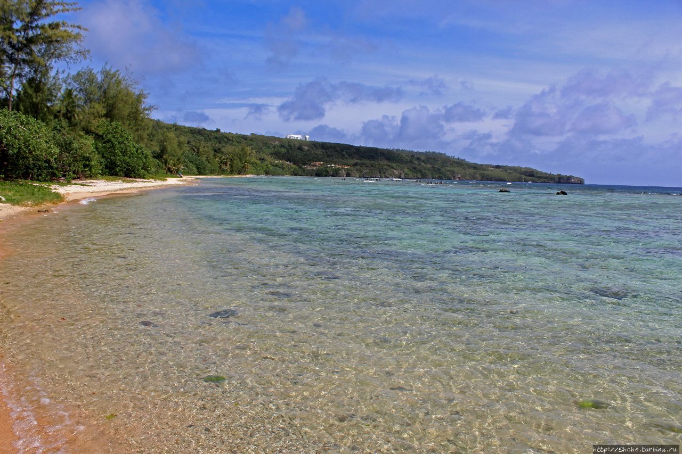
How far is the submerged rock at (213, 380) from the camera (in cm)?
459.0
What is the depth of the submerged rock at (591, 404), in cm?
432.0
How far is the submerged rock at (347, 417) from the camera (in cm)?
398.8
